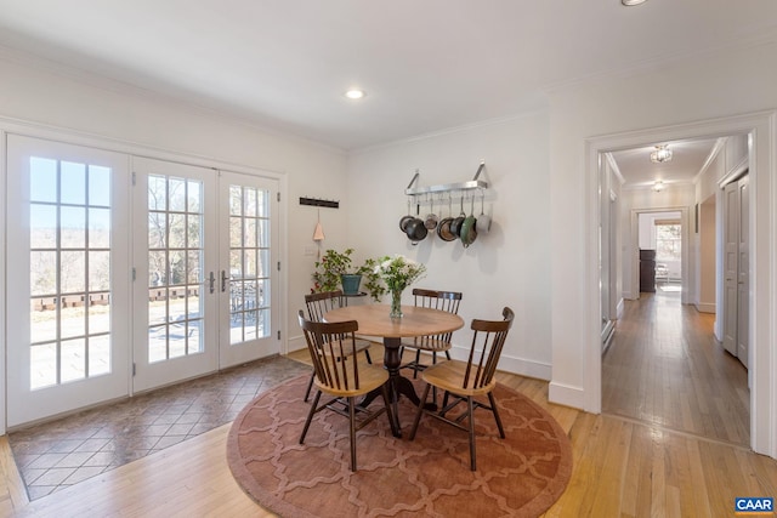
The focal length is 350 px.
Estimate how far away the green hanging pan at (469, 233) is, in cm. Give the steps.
Opposite edges: (468, 215), (468, 246)
Physical size ~ 33.8 cm
Size in the image = 246 - 215 = 31 px
Distance = focal length * physical size / size in the image = 350 * 33.8 / 31 = 381.6 cm
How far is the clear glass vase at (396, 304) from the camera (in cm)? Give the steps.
Opposite edges: (396, 290), (396, 318)
Physical size ~ 23.2 cm
Size in the image = 318 - 290 = 28 px
Distance = focal length * physical size / size in the image = 350 * 23.2 / 28 = 290.0 cm
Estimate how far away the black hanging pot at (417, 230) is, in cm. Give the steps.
Opposite edges: (410, 217), (423, 240)
Physical size ~ 32.0 cm
Size in the image = sqrt((423 - 410)**2 + (240 - 217)**2) = 26 px
Distance = focal length * physical size / size in the image = 350 * 32.0 / 26 = 430.8 cm
